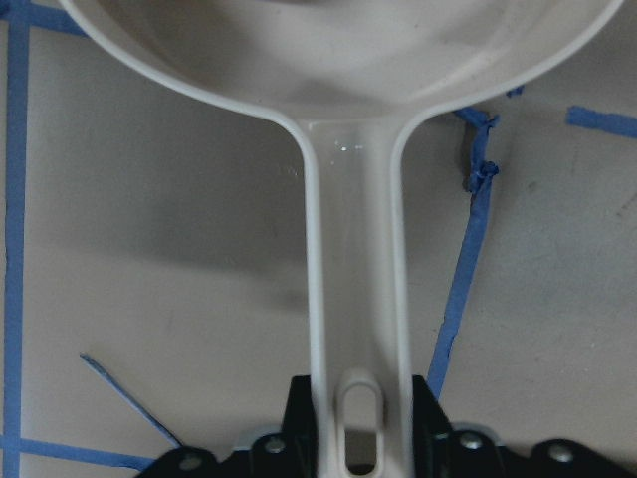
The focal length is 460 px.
- I'm trying to figure out if the surface at x=232, y=169 or the surface at x=530, y=47 is closer to the camera. Which?
- The surface at x=530, y=47
- What distance separates the surface at x=93, y=336 from the surface at x=232, y=169?
- 0.121 meters
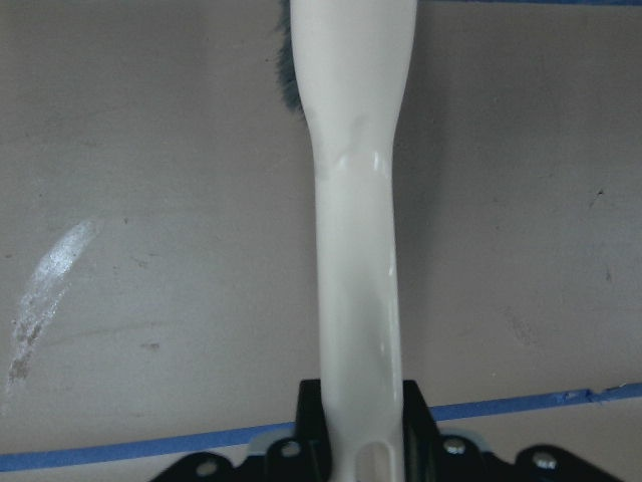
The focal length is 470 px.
- I'm trying to figure out if the surface at x=457, y=274 or the surface at x=335, y=101 is closer to the camera. Which?
- The surface at x=335, y=101
- What distance separates the surface at x=457, y=274 from the surface at x=597, y=107?
- 0.124 meters
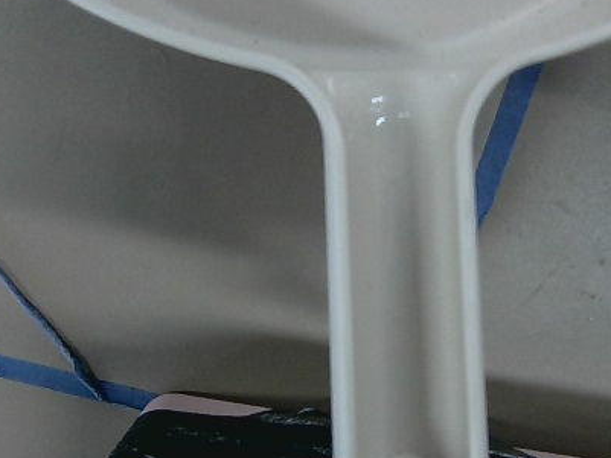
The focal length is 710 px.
- What distance separates the surface at x=474, y=78 from the surface at x=230, y=69?
- 0.120 meters
